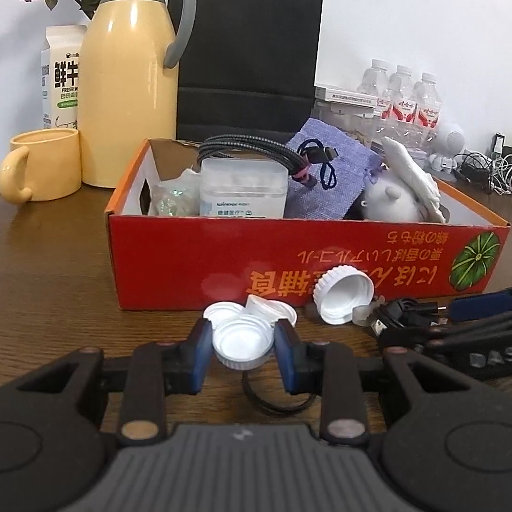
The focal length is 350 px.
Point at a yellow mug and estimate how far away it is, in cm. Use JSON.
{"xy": [41, 167], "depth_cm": 37.0}
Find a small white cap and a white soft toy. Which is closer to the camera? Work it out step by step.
Small white cap: pixel (343, 288), depth ≈ 23.0 cm
White soft toy: pixel (398, 158), depth ≈ 28.9 cm
Comparison: 23.0 < 28.9
Closer: small white cap
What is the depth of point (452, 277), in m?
0.26
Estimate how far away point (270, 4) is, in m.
0.48
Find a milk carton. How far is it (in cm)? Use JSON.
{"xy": [59, 58], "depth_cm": 41.8}
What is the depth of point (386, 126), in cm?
65.0
